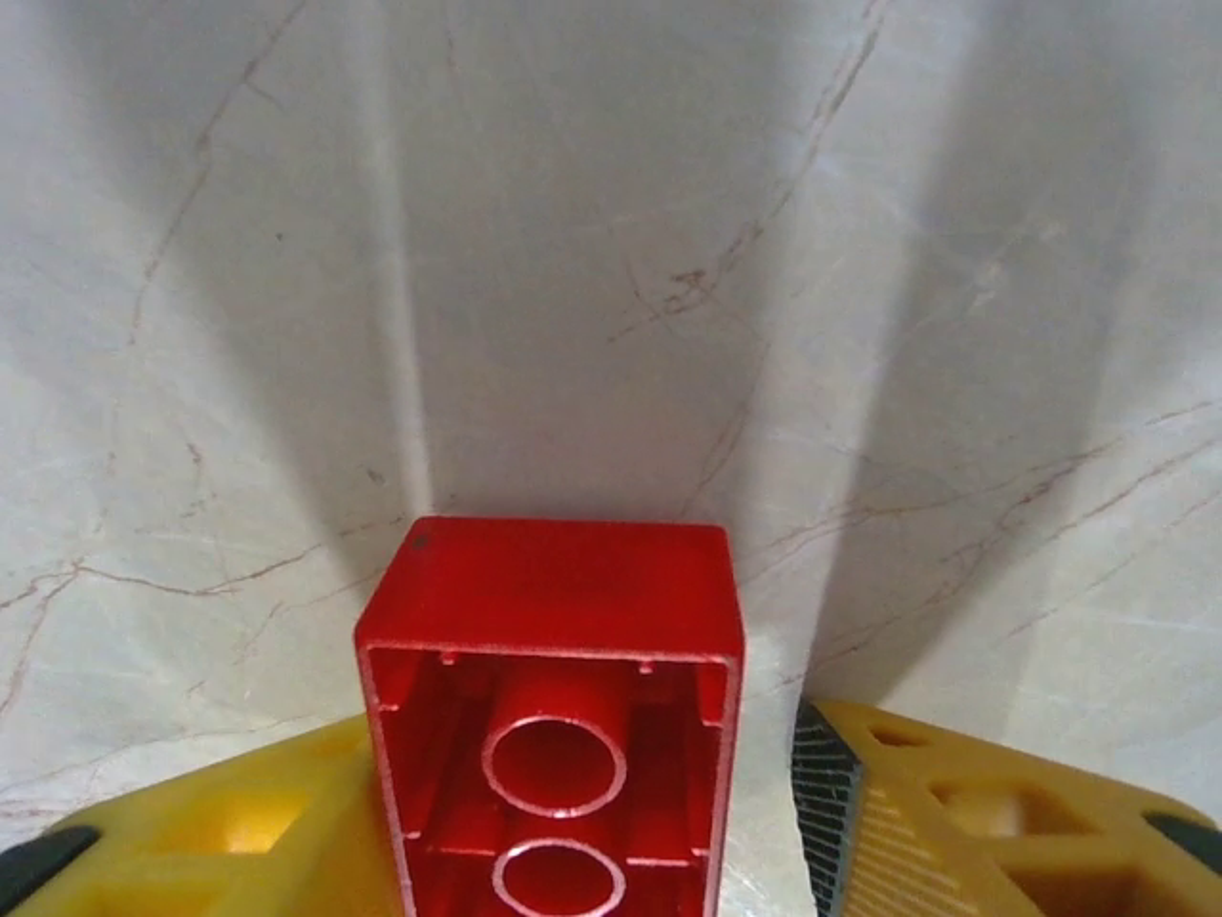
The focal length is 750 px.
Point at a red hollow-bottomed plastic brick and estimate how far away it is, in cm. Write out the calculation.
Location: (503, 707)
Edge pixels: (369, 717), (736, 717)
Size in pixels = 736 - 369 = 367 px
True size ~ 3.1 cm
Depth = focal length * true size / size in pixels = 750 * 3.1 / 367 = 6.3 cm
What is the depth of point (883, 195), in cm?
6.6
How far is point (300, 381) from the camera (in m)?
0.077
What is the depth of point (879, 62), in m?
0.061
